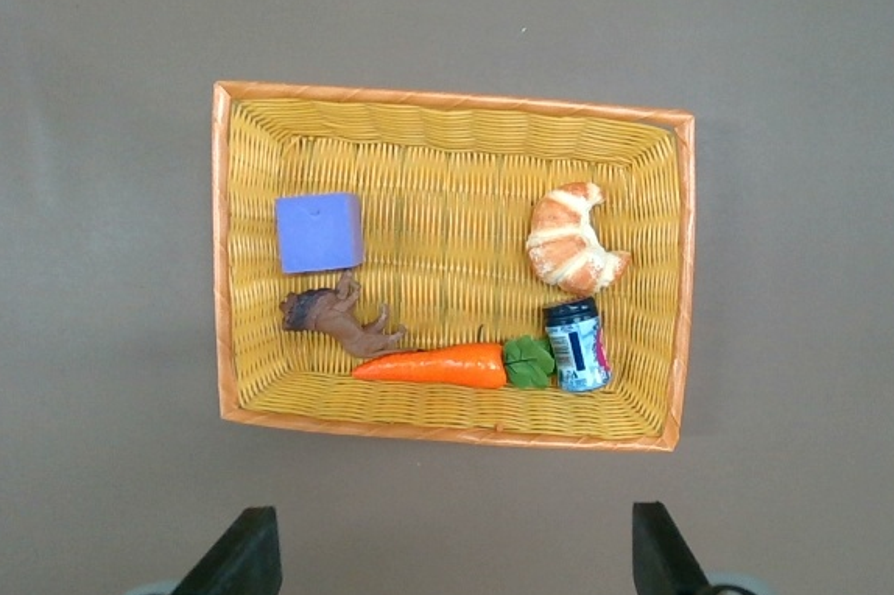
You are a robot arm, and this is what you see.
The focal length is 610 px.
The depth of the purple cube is 0.493 meters.
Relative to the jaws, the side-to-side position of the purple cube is 0.132 meters left.
